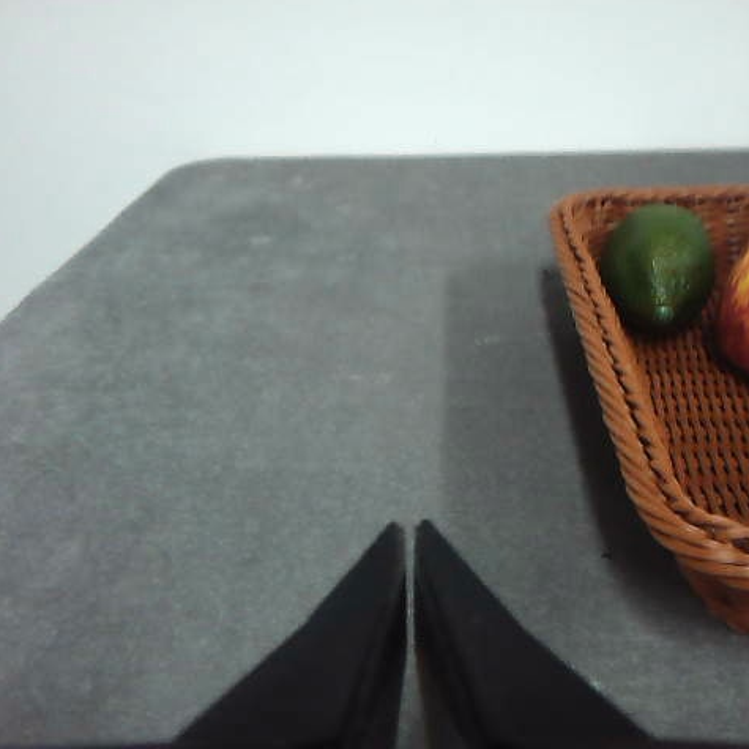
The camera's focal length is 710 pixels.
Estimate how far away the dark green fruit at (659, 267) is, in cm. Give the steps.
Physical size ~ 6.8 cm
Endpoints: (632, 211), (687, 323)
Apparent size = sqrt((687 - 632)**2 + (323 - 211)**2) = 125 px
Distance = focal length * physical size / apparent size = 710 * 6.8 / 125 = 38.6 cm
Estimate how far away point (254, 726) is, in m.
0.069
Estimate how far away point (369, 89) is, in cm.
67.5
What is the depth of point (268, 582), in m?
0.263
